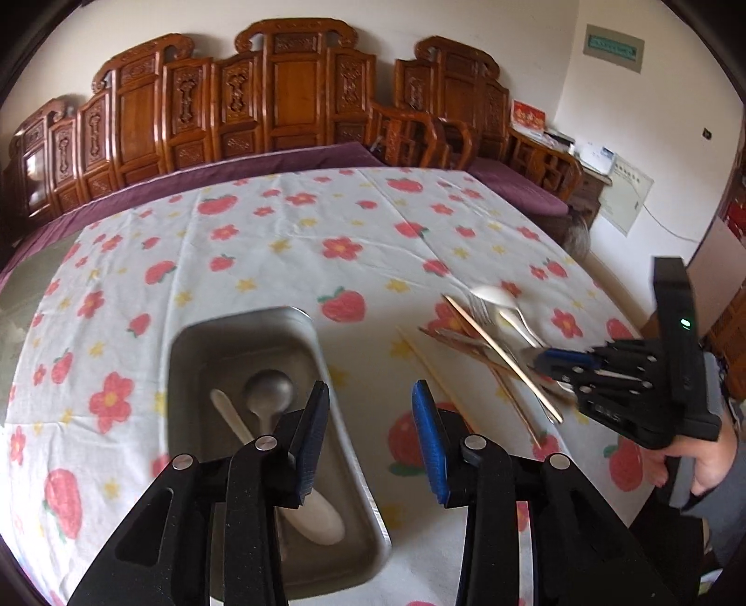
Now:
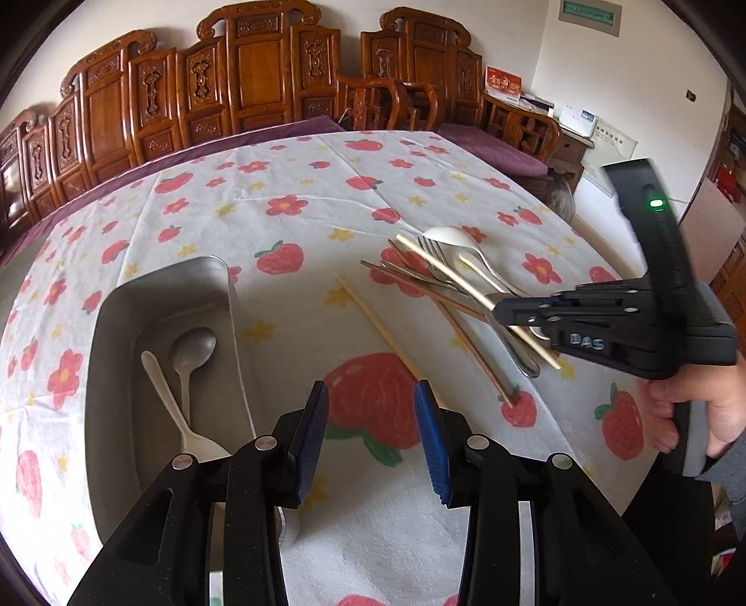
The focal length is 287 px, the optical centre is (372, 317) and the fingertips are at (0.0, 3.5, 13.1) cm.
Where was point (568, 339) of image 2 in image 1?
[593, 407]
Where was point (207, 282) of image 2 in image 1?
[283, 329]
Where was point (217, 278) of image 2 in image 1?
[294, 328]
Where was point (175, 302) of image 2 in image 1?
[245, 343]
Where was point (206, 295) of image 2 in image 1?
[278, 340]
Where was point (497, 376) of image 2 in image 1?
[530, 423]
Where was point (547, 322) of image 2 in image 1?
[579, 390]
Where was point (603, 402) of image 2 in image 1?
[611, 443]
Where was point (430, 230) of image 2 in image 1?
[477, 288]
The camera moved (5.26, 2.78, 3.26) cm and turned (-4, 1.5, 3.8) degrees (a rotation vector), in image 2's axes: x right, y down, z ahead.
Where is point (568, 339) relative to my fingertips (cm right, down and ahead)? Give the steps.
Match in image 1: (593, 407)
Lens distortion: too large to triangulate
Estimated depth ≈ 12.4 cm
Right of the camera ≈ 10.2 cm
Down from the camera ≈ 1.1 cm
From the fingertips = (right, down, depth) - fingertips = (10.2, 1.1, 12.4) - (0.0, 3.5, 13.1) = (10.2, -2.4, -0.7) cm
Would closing now pinch that exact spot? no
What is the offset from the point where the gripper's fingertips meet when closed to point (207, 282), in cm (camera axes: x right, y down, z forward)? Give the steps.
Match in image 1: (283, 329)
Lens distortion: too large to triangulate
Estimated depth ≈ 20.7 cm
Right of the camera ≈ -13.5 cm
Down from the camera ≈ -2.9 cm
From the fingertips = (right, down, depth) - fingertips = (-13.5, -2.9, 20.7) - (0.0, 3.5, 13.1) = (-13.5, -6.4, 7.6) cm
Would closing now pinch that exact spot? no
